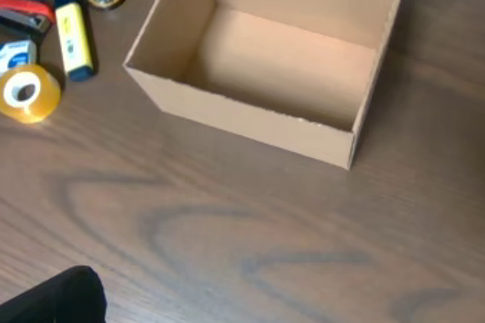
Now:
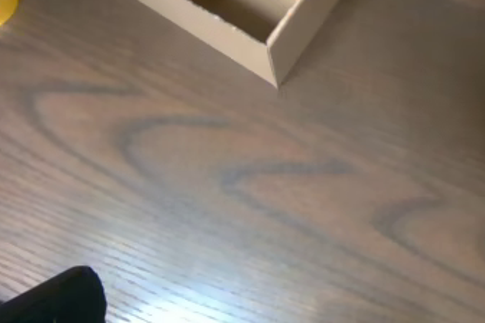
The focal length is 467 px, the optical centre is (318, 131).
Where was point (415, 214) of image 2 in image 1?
[432, 305]
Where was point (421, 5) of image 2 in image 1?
[432, 99]
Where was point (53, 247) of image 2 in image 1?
out of view
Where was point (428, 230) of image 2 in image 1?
[446, 321]
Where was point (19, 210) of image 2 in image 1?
hidden
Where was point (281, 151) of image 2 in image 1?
[301, 240]
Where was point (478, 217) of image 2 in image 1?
out of view
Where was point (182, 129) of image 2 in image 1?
[206, 219]
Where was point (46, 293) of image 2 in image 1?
on the gripper
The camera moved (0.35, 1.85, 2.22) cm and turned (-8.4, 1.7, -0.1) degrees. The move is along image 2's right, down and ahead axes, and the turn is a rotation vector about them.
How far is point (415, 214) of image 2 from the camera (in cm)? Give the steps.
In image 1: (432, 305)
Lens distortion: small
Corrected for the turn = (432, 305) rotated by (8.4, -1.7, 0.1) degrees = (413, 230)
Shift in y = 230 - 214 = 16 px
Pixels from centre = 230 - 131 = 99 px
Depth = (focal length · move down - pixels from centre · move ahead) / shift = (467 · 1.85 - 99 · 2.22) / 16 = (863.95 - 219.78) / 16 = 644.17 / 16 = 40.3 cm
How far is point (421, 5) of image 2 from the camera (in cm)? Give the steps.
In image 1: (432, 99)
Lens distortion: small
Corrected for the turn = (432, 99) rotated by (8.4, -1.7, 0.1) degrees = (420, 30)
Shift in y = 30 - 5 = 25 px
Pixels from centre = 30 - 131 = -101 px
Depth = (focal length · move down - pixels from centre · move ahead) / shift = (467 · 1.85 - (-101) · 2.22) / 25 = (863.95 - (-224.22)) / 25 = 1088.17 / 25 = 43.5 cm
